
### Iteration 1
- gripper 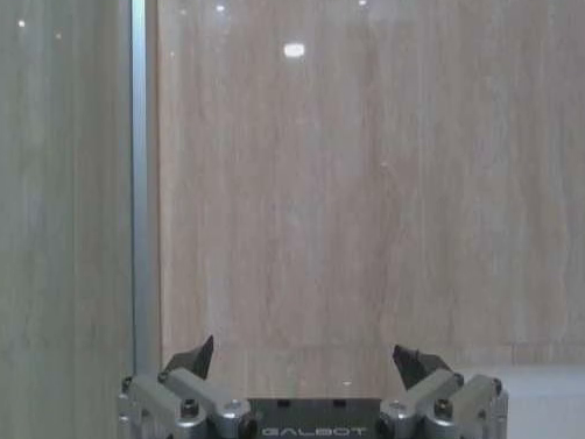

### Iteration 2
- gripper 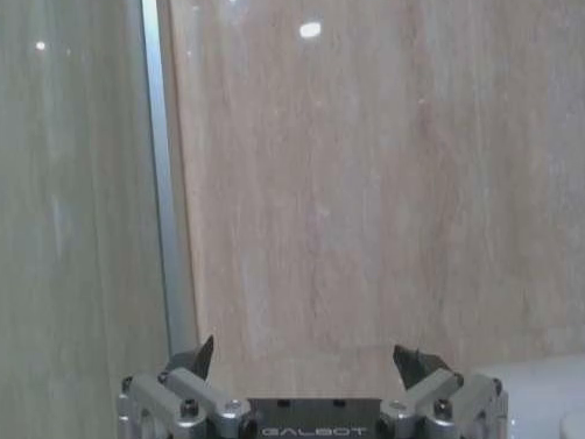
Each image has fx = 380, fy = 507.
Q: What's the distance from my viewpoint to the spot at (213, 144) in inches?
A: about 21.9 inches
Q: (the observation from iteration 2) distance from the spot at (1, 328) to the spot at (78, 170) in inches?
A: about 8.4 inches
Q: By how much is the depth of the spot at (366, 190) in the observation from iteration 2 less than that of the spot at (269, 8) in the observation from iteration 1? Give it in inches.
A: 4.1 inches
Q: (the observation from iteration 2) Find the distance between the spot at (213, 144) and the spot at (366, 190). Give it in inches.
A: about 8.9 inches
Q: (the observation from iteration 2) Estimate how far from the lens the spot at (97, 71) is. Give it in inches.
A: about 22.5 inches
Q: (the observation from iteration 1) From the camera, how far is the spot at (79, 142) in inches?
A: about 23.1 inches
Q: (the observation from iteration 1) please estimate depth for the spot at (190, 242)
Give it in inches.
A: about 23.5 inches
